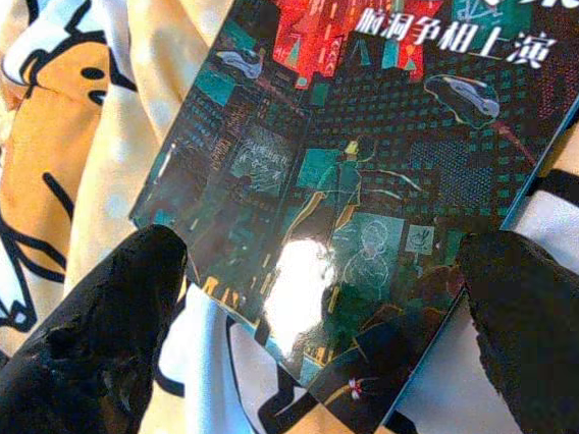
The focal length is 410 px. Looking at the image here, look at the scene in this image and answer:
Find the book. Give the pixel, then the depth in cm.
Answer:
[374,208], 12.4 cm

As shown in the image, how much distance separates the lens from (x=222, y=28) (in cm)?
17.9

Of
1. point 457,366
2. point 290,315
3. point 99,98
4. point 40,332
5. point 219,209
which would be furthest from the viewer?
point 99,98

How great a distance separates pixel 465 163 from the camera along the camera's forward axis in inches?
4.35

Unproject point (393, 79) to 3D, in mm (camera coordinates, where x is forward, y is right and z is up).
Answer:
(128, 33, 43)

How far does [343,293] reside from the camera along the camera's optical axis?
0.12 meters

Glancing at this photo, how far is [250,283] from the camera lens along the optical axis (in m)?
0.15

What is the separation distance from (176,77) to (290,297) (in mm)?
120

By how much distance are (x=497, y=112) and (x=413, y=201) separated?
3.2 cm

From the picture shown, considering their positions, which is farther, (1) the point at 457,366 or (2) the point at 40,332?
(1) the point at 457,366

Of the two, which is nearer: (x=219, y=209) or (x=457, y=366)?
(x=457, y=366)

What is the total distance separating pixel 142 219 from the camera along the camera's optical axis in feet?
0.61

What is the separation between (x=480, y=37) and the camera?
0.372 feet

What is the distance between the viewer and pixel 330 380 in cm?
12.2

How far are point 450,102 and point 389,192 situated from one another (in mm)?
30

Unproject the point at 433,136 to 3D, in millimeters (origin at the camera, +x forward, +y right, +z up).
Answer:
(117, 41, 23)

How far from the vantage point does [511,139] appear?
0.10 meters

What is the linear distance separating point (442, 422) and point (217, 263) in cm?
9.0
